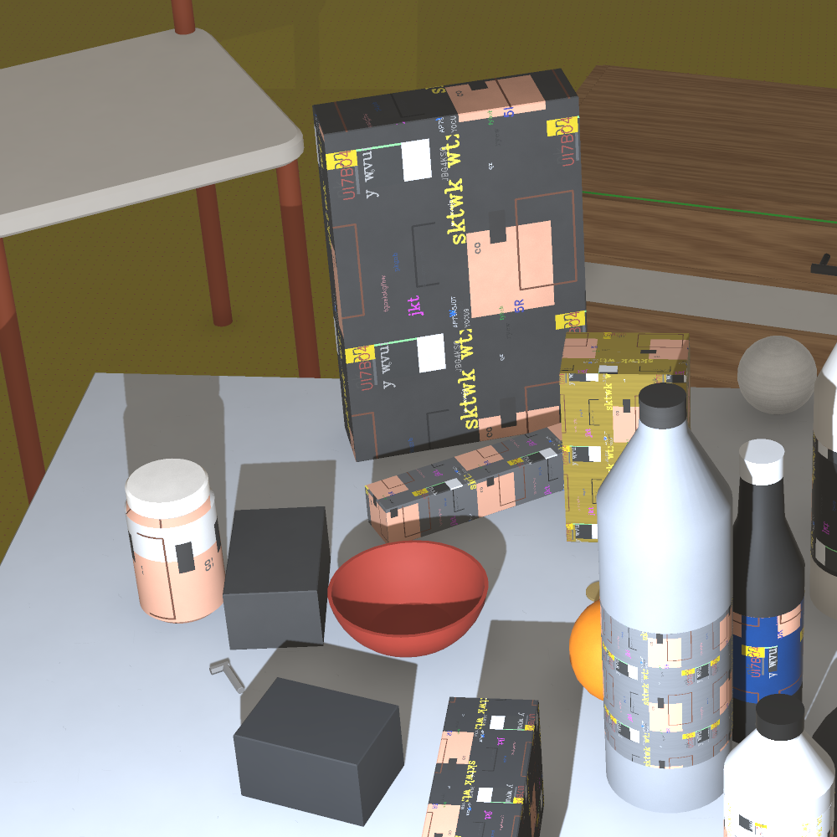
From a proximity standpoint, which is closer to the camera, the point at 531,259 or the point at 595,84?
the point at 531,259

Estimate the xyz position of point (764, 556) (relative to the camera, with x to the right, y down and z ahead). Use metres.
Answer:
(0.233, 0.093, 1.651)

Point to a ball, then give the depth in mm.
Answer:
(777, 375), 2045 mm

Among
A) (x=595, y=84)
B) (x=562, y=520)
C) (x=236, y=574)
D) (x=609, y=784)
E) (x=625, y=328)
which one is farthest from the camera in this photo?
(x=595, y=84)

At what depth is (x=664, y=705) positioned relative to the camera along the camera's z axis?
5.346 ft

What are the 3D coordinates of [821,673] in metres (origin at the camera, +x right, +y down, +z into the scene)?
(0.294, 0.186, 1.795)

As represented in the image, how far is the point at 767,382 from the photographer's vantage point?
2.048 meters

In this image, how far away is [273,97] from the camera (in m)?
4.215

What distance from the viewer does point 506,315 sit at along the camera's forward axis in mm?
2023

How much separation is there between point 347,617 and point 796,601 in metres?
0.363

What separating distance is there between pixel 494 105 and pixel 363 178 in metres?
0.117

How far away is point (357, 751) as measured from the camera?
5.484 ft

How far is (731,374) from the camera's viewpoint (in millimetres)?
2788

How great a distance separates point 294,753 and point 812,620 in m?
0.424

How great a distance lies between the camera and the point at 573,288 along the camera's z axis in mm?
2022

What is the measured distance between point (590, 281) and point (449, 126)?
1102 millimetres

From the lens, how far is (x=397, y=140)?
191.9 centimetres

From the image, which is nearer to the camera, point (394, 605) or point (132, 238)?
point (394, 605)
